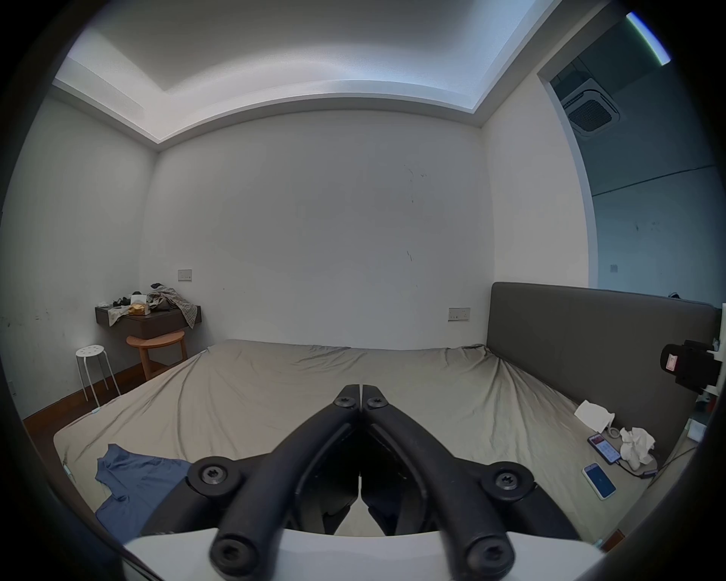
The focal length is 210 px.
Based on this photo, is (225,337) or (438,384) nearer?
(438,384)

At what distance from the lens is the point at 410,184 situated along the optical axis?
1392mm

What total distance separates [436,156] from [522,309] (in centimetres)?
124.2

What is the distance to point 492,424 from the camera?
592 millimetres

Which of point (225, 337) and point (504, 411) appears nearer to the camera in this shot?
point (504, 411)

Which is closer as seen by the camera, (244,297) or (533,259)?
(533,259)

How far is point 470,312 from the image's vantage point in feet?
4.78

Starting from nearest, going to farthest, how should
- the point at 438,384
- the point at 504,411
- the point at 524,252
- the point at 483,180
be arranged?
the point at 504,411, the point at 438,384, the point at 524,252, the point at 483,180

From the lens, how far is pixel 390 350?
1.43 meters

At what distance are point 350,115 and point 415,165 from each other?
2.250 feet

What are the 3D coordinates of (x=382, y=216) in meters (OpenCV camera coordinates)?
(0.130, -0.511, 1.408)

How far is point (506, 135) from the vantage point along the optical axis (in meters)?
1.06

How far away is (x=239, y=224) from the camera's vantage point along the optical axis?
4.581ft

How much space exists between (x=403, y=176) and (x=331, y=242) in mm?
711

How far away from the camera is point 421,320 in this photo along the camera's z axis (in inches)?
57.46

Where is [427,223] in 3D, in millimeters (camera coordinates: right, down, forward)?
(447, -475, 1413)

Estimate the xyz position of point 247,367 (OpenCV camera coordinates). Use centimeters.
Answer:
(-64.1, 41.6, 103.0)

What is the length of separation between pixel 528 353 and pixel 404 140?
1.68 m

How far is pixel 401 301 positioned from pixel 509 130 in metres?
1.51

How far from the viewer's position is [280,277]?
4.684 feet

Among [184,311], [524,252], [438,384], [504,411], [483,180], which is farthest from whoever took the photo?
[483,180]

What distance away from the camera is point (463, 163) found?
1.38 meters

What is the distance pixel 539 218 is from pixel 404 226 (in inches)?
34.95
